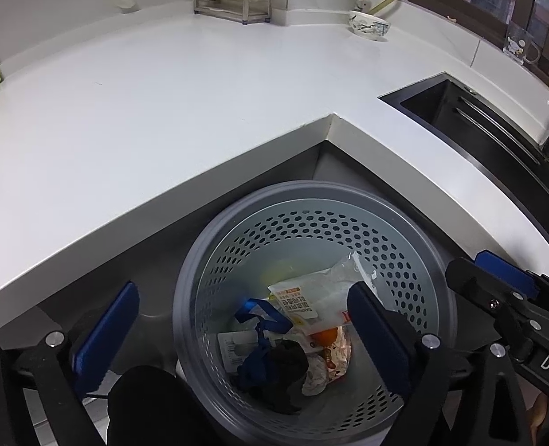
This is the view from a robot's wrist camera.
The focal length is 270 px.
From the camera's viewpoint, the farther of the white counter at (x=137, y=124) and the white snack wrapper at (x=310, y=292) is the white snack wrapper.
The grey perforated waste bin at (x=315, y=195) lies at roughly 11.4 inches from the camera.
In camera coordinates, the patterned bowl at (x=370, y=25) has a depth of 19.9 inches.
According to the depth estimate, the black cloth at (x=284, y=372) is 11.9 inches from the camera.
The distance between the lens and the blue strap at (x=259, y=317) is 14.2 inches.
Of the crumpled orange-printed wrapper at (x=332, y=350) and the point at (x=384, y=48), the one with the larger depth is the point at (x=384, y=48).
